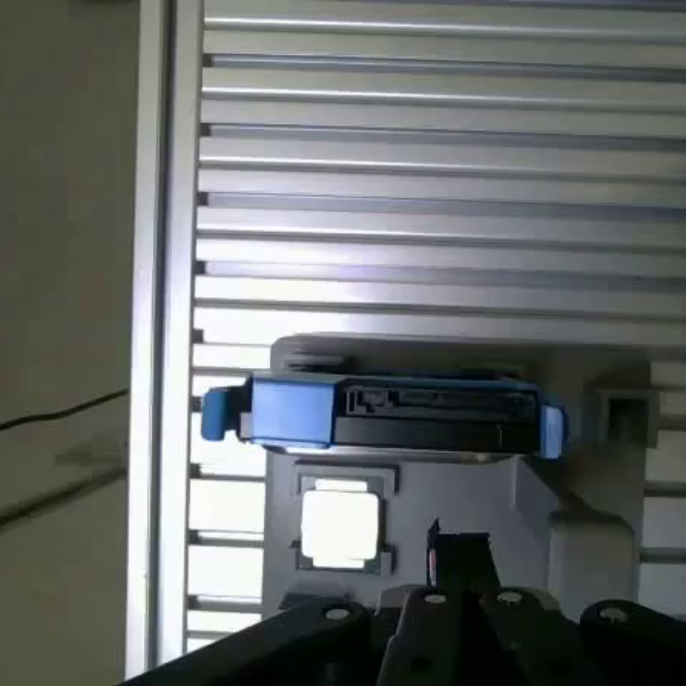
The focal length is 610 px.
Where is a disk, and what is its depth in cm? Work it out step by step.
Position in the image: (389, 416)
Opposite edges: (203, 407), (540, 418)
Apparent size = √((540 − 203)² + (418 − 407)²) = 337 px
Physical size ≈ 10.7 cm
Distance from the camera = focal length × physical size ÷ apparent size = 610 × 10.7 ÷ 337 = 19.4 cm
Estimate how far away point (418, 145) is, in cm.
34.4
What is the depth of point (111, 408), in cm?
116.2
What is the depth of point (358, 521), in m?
0.333
